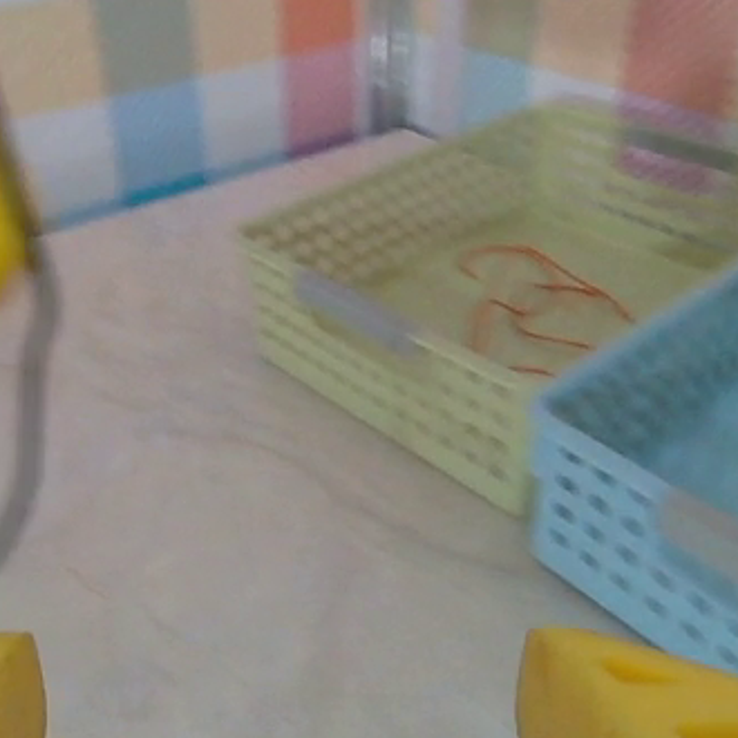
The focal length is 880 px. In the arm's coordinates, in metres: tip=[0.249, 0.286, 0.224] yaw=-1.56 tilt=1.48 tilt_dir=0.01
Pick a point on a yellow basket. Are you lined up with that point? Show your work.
Yellow basket: pixel (399, 343)
Spot straight below the gripper: below the picture
Offset right in the picture ≈ 0.052 m
Offset up in the picture ≈ 0.271 m
Picture right, in the arm's axes = (cos(yaw), sin(yaw)) = (cos(-1.56), sin(-1.56)) = (0.011, -1.000)
Picture up, in the arm's axes = (-sin(yaw), cos(yaw)) = (1.000, 0.011)
Move = offset right × picture right + offset up × picture up = 0.052 × (0.011, -1.000) + 0.271 × (1.000, 0.011) = (0.272, -0.049) m
New position = tip + move = (0.249, 0.286) + (0.272, -0.049) = (0.521, 0.237) m
Length of the move = √(0.272² + (-0.049)²) = 0.276 m
Lined up (within 0.02 m)? 0.276 ≥ 0.02, so no
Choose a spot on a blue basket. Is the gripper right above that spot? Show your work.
Blue basket: pixel (676, 533)
Spot straight below the gripper: below the picture
Offset right in the picture ≈ 0.127 m
Offset up in the picture ≈ 0.151 m
Picture right, in the arm's axes = (cos(yaw), sin(yaw)) = (cos(-1.56), sin(-1.56)) = (0.011, -1.000)
Picture up, in the arm's axes = (-sin(yaw), cos(yaw)) = (1.000, 0.011)
Move = offset right × picture right + offset up × picture up = 0.127 × (0.011, -1.000) + 0.151 × (1.000, 0.011) = (0.152, -0.125) m
New position = tip + move = (0.249, 0.286) + (0.152, -0.125) = (0.401, 0.161) m
Length of the move = √(0.152² + (-0.125)²) = 0.197 m
Lined up (within 0.02 m)? 0.197 ≥ 0.02, so no
